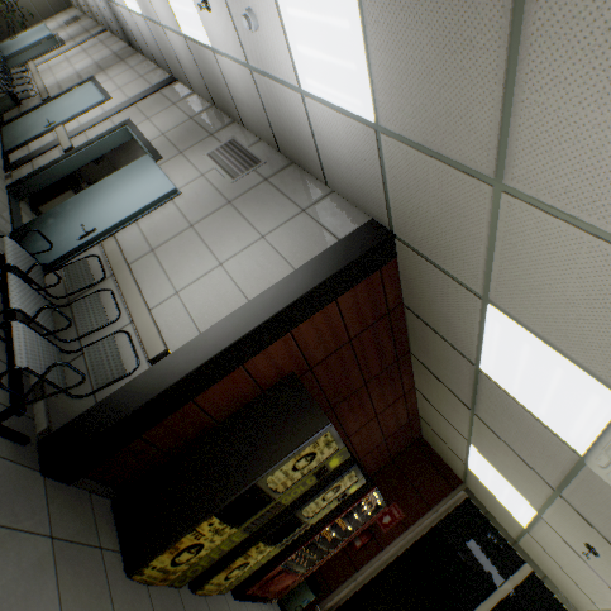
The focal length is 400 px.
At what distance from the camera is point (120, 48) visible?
948 centimetres

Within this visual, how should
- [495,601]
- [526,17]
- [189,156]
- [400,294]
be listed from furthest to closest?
1. [495,601]
2. [189,156]
3. [400,294]
4. [526,17]

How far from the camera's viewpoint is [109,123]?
682 cm

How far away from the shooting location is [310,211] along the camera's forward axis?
13.0 feet

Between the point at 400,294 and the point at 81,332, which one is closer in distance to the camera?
the point at 81,332

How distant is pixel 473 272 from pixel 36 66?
42.0 ft

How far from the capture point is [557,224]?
1930 mm

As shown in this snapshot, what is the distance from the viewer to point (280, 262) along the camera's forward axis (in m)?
3.66

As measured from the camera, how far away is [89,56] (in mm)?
9848

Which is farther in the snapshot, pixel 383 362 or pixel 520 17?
pixel 383 362

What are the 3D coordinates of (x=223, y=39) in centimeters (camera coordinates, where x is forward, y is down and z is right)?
(415, -276, -85)

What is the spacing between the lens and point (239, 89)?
4.62 m

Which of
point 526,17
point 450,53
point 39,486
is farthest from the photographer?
point 39,486

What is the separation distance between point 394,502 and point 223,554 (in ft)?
12.9

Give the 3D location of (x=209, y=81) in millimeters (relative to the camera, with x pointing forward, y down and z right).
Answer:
(5485, -3063, -1314)

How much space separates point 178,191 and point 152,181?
20.6 inches

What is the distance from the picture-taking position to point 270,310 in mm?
3309

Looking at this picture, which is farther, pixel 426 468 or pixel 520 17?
pixel 426 468

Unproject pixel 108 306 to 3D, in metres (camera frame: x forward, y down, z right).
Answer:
(3.94, 0.01, -1.92)

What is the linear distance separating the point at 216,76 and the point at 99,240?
256 cm

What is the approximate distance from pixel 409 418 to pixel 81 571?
4.86 meters

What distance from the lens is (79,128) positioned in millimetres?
6988

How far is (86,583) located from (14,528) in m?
0.64
